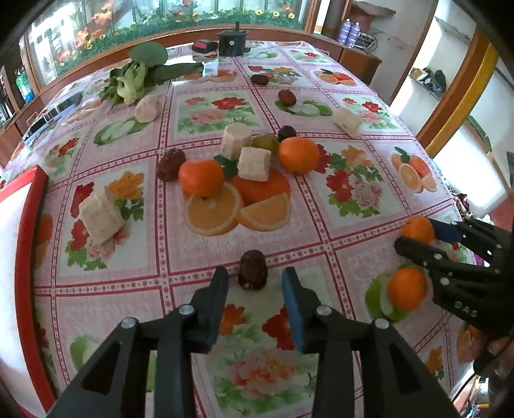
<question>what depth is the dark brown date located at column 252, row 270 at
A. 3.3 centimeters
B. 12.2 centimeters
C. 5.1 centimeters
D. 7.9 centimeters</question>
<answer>B</answer>
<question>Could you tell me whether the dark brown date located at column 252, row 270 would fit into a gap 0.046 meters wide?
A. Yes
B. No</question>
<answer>A</answer>
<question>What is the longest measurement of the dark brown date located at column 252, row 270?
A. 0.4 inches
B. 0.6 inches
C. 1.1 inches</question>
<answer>C</answer>
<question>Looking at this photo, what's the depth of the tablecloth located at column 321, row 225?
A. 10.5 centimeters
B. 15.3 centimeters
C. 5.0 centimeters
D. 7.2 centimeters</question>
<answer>B</answer>
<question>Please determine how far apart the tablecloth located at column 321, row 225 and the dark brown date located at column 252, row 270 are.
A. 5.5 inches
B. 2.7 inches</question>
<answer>B</answer>
